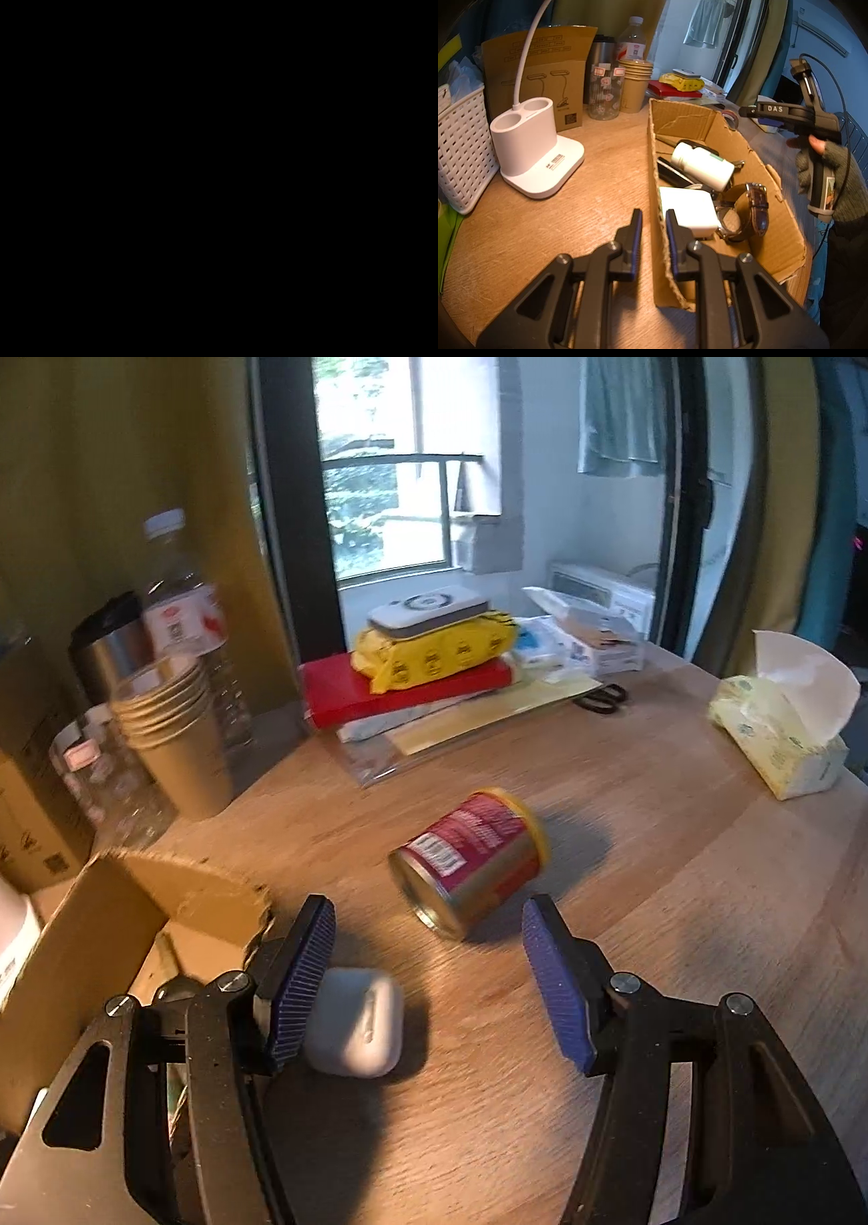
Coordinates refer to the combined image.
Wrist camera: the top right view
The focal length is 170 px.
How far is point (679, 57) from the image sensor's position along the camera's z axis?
213.0 cm

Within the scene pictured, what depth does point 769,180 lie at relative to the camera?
14.2 centimetres

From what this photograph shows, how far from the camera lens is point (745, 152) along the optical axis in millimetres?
185

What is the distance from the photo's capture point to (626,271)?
0.066m

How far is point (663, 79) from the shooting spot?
1.462 ft

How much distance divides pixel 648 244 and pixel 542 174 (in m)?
0.136

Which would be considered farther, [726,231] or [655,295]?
[726,231]

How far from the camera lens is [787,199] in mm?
237

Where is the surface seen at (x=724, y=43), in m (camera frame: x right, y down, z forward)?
(0.525, -0.939, 0.829)

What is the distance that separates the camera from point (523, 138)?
13.2 cm

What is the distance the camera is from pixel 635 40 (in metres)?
0.278

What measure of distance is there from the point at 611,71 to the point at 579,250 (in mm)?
259

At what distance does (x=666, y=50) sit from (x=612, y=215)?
2609mm

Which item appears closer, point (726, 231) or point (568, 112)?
point (726, 231)

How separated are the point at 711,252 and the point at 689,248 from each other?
0.011 metres

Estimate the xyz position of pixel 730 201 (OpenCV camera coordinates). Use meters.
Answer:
(0.091, 0.033, 0.174)

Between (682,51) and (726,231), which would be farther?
(682,51)
